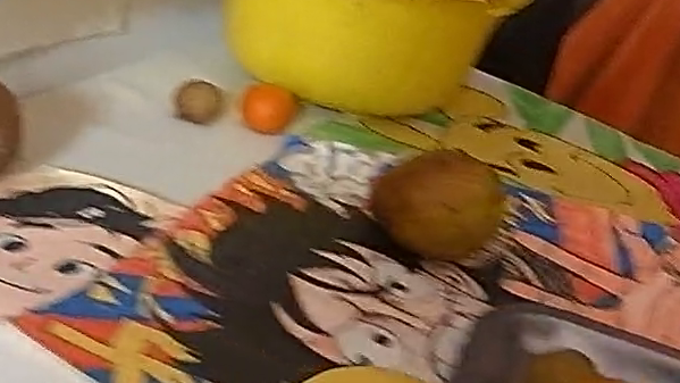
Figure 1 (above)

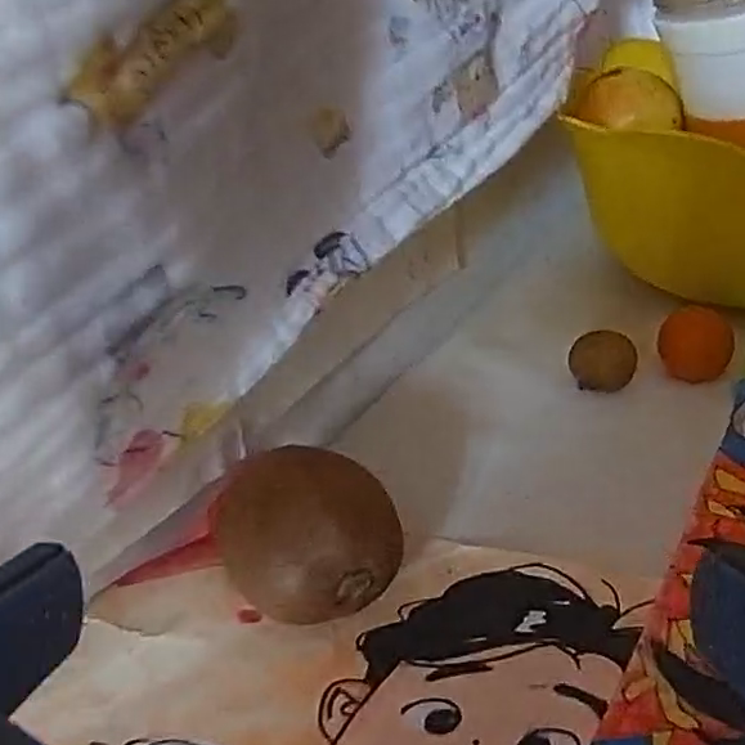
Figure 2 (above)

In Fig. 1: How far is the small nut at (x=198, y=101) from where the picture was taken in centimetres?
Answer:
It's about 48 cm away.
